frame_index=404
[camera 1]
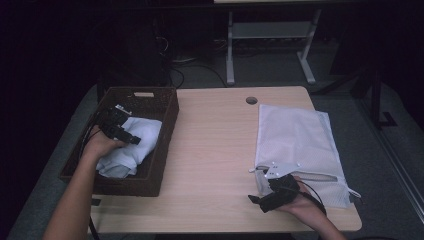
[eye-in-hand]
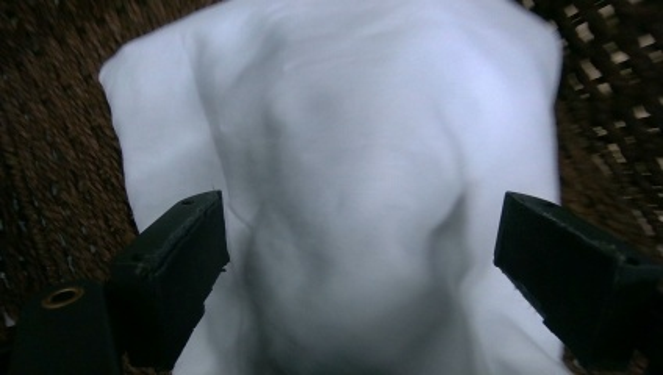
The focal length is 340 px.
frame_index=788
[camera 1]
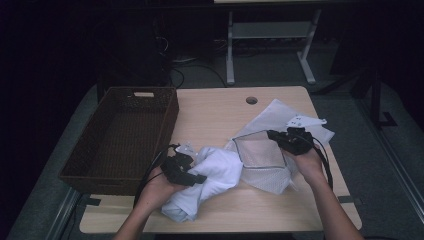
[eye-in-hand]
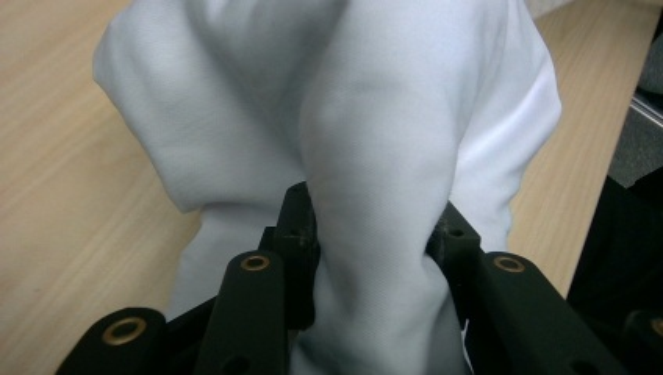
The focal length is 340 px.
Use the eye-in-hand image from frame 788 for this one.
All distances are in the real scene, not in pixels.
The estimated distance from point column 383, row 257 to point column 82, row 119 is 18.9 cm.
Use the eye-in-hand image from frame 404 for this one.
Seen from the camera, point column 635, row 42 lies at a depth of 12.2 cm.
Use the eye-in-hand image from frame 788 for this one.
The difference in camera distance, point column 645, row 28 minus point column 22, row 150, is 10.8 cm.
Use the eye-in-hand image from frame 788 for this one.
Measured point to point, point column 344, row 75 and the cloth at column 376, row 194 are 2.6 cm apart.
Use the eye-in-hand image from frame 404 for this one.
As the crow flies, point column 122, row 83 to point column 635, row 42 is 22.0 cm.
